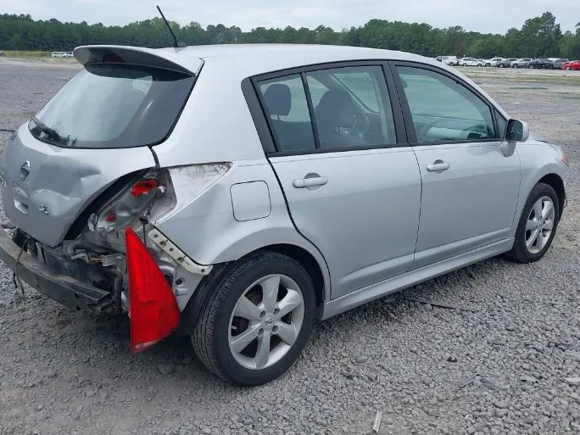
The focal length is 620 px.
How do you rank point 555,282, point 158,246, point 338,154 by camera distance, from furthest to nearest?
point 555,282 > point 338,154 > point 158,246

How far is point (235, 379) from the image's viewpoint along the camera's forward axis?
319 centimetres

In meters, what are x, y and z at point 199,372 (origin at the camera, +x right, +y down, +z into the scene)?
(-0.49, 0.85, 3.45)

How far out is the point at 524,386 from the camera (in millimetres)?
3315

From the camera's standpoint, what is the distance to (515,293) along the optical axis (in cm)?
454

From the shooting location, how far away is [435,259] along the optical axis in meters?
4.17

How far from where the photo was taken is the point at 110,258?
3.05 m

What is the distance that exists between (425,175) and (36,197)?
223 cm

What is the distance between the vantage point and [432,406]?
3.15m

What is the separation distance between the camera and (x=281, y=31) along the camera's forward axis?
27.3 meters

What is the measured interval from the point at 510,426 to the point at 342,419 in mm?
808

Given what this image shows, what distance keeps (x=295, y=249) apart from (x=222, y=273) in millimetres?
481

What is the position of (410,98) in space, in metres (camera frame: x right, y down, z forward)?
(0.78, -0.76, 3.98)

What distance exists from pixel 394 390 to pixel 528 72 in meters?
59.6

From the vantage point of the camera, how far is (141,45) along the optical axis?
3812 millimetres

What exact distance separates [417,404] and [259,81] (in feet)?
6.12

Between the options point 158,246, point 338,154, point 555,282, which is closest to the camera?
point 158,246

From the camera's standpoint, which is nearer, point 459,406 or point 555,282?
point 459,406

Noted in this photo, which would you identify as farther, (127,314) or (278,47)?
(278,47)

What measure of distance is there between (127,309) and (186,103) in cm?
104

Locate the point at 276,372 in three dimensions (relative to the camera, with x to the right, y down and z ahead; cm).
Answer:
(-7, 83, 335)

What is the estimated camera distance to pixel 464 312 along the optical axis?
4.22 m

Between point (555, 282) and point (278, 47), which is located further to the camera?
point (555, 282)
